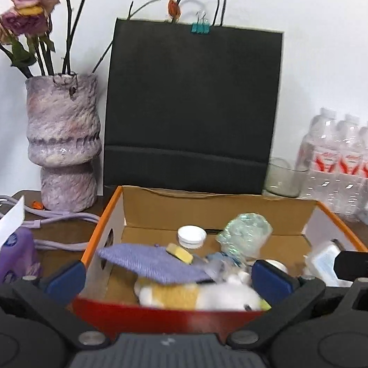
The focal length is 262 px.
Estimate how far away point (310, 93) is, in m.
0.430
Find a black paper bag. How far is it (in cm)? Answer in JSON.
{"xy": [192, 110], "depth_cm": 36.2}
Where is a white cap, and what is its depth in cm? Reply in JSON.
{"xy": [191, 236], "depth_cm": 37.7}
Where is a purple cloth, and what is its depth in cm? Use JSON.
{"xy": [150, 261], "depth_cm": 24.1}
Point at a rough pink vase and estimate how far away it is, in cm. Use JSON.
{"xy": [65, 142], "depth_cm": 37.8}
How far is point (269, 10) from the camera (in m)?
0.368
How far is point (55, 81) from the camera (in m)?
0.332
